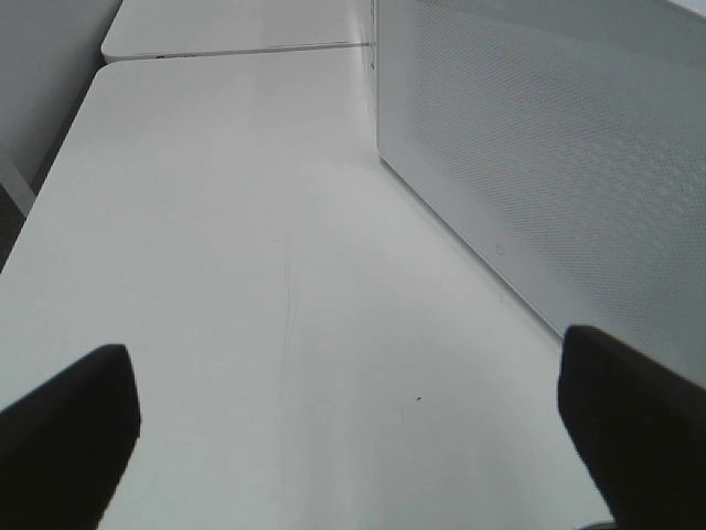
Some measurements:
1. Who's farther from the camera here, the open door at (551, 166) or the spot at pixel (35, 398)? Use a full sentence.
Between the open door at (551, 166) and the spot at pixel (35, 398), the more distant from the lens is the open door at (551, 166).
2. Who's farther from the camera here, the spot at pixel (656, 502) or the spot at pixel (141, 480)? Use a full sentence.
Between the spot at pixel (656, 502) and the spot at pixel (141, 480), the more distant from the lens is the spot at pixel (141, 480).
3. Who's farther from the camera here, the spot at pixel (297, 459) or the spot at pixel (399, 175)? Use a full sentence.
Between the spot at pixel (297, 459) and the spot at pixel (399, 175), the more distant from the lens is the spot at pixel (399, 175).
4. Give the depth of the spot at pixel (348, 234) relative to the camera. Give it in centimetres. Use a full sentence.
The estimated depth of the spot at pixel (348, 234) from the camera is 48.9 centimeters.
